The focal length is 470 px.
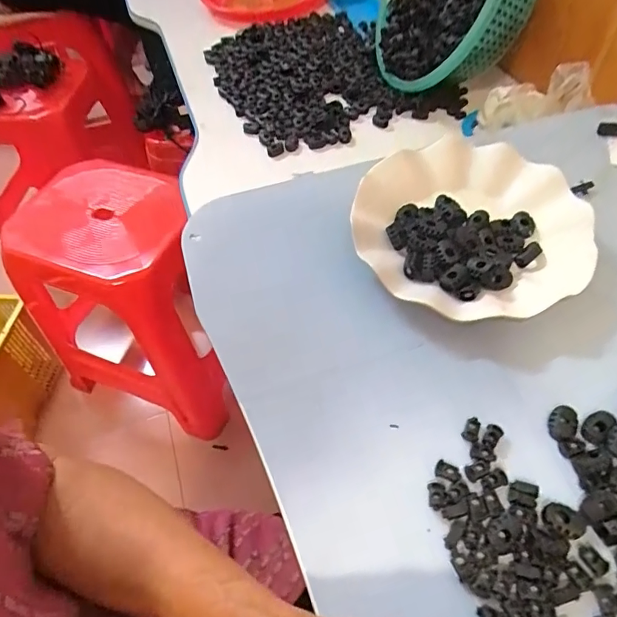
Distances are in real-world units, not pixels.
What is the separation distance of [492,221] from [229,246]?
0.242 metres

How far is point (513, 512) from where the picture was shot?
273 mm

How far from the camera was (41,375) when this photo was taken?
45.42 inches

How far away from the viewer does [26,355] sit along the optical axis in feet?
3.659

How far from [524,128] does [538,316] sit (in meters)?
0.244

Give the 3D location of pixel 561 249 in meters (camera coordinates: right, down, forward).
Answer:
(0.192, -0.045, 0.357)

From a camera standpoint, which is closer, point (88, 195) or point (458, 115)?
point (458, 115)

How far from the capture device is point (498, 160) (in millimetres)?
398

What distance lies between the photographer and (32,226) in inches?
33.47

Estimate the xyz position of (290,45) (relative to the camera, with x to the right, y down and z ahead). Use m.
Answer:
(-0.026, -0.379, 0.680)

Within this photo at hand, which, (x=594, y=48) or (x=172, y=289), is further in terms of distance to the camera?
(x=172, y=289)

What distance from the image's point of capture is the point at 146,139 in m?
1.078

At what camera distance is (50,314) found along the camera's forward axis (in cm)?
105.8

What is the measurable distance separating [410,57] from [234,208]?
0.330 meters

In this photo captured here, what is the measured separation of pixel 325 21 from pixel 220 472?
90.4cm

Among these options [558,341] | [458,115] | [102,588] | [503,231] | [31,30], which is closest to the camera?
[102,588]

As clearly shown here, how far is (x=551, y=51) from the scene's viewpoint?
1.914 ft

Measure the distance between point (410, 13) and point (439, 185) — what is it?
0.333m

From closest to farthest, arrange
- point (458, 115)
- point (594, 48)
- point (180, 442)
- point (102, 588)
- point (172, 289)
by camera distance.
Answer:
1. point (102, 588)
2. point (594, 48)
3. point (458, 115)
4. point (172, 289)
5. point (180, 442)

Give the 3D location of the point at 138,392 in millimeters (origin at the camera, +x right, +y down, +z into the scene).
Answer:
(-369, 181, 1022)

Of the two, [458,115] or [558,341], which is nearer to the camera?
[558,341]

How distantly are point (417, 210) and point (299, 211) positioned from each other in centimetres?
11.7

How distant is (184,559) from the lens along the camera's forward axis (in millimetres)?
258
